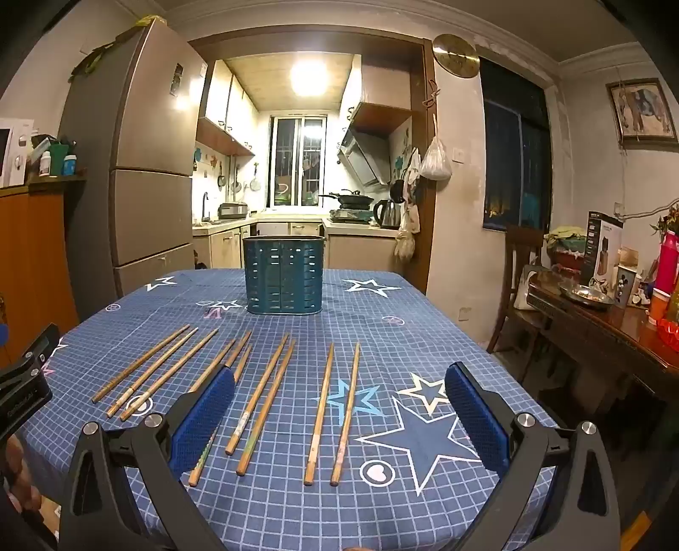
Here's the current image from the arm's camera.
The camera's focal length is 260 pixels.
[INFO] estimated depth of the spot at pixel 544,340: 1.23 m
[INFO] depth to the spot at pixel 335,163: 3.24 m
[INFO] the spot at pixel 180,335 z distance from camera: 0.37 m
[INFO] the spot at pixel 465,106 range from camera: 1.17 m
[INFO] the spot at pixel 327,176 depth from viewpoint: 3.31 m
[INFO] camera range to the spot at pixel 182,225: 1.07 m
